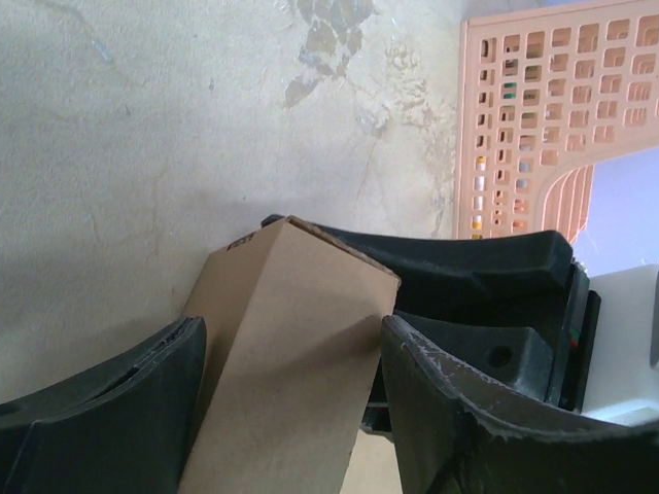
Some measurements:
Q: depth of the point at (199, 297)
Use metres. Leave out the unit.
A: 0.196
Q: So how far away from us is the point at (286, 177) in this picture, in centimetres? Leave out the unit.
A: 26.1
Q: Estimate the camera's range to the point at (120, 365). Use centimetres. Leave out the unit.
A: 9.4
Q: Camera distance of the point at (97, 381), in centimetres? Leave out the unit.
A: 8.6
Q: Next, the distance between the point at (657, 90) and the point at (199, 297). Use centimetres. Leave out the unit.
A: 39.1
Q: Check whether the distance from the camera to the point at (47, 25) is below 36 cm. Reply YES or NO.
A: YES.
